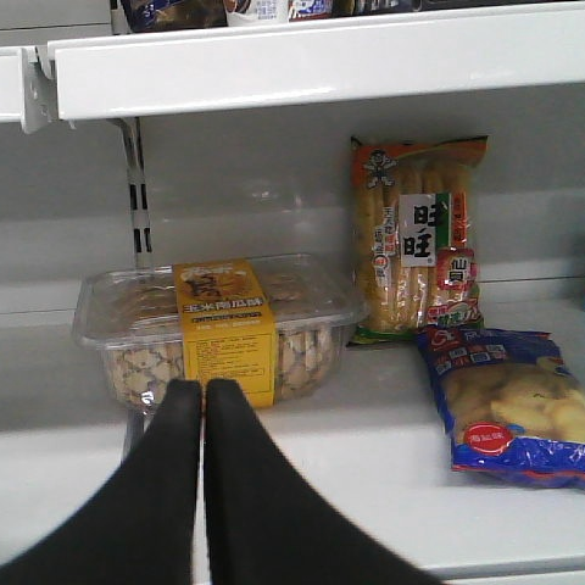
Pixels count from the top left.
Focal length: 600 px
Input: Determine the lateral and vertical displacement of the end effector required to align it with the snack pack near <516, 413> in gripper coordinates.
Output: right by 21.5 cm and down by 16.7 cm
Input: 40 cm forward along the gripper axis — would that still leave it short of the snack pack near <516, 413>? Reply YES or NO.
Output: NO
